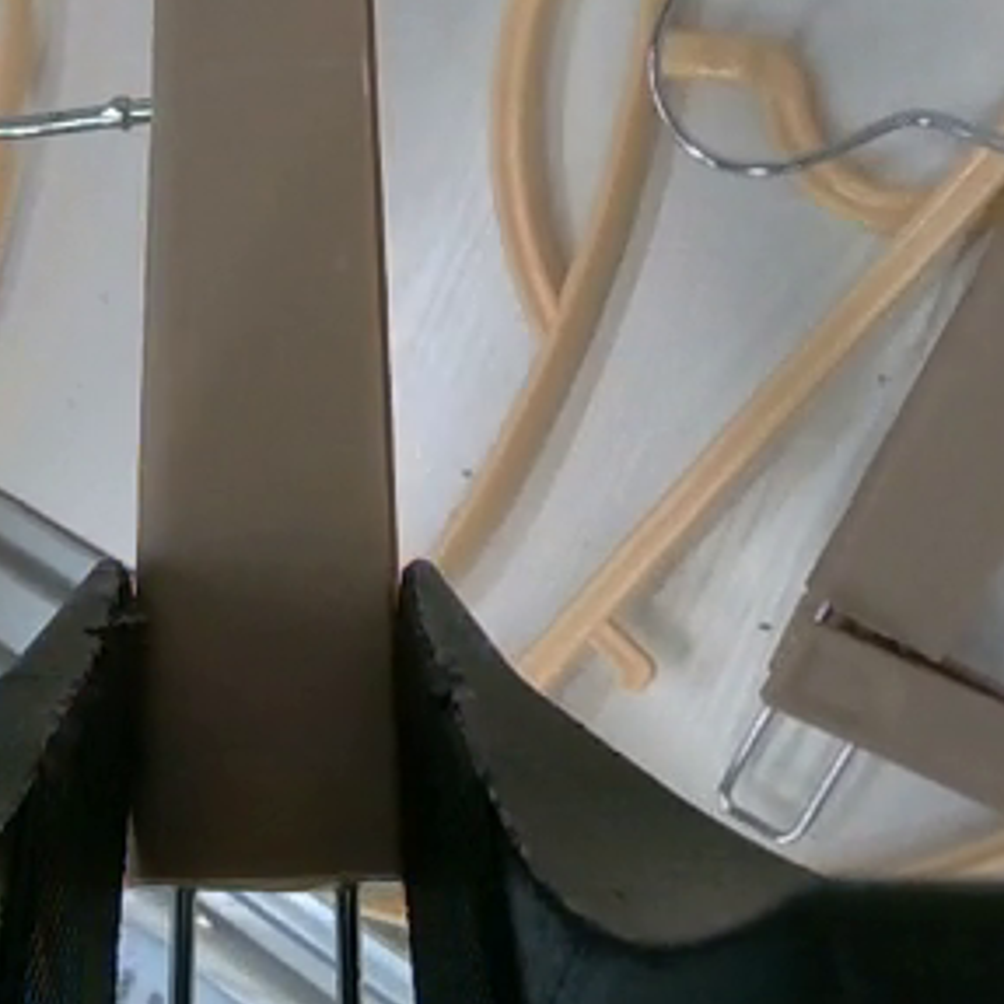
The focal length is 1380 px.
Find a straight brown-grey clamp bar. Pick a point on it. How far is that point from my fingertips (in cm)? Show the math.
Where the fingertips would meet: pixel (270, 586), depth ≈ 14.9 cm
Straight brown-grey clamp bar: pixel (271, 529), depth ≈ 13.9 cm
Forward = object depth - fingertip depth = 13.9 - 14.9 = -1.0 cm
Right of the fingertips ≈ 0.0 cm
Down from the fingertips ≈ -0.7 cm
Total distance = sqrt(forward^2 + right^2 + down^2) = sqrt((-1.0)^2 + 0.0^2 + (-0.7)^2) = 1.2 cm
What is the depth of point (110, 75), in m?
0.387
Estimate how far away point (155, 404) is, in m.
0.144
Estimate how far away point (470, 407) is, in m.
0.330
